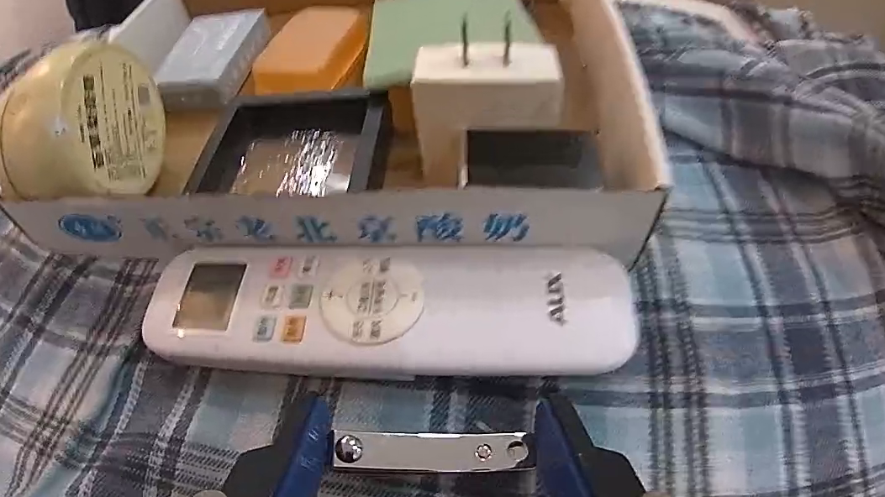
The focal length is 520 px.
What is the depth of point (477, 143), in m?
0.152
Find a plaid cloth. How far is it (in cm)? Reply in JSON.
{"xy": [808, 384], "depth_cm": 12.5}
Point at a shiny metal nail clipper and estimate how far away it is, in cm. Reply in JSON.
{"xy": [429, 452], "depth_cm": 12.6}
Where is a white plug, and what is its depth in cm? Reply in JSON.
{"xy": [482, 90], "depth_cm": 14.5}
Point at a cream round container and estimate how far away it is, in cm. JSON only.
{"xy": [80, 122], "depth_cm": 14.4}
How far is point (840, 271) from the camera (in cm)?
14.7
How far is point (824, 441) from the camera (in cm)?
11.4
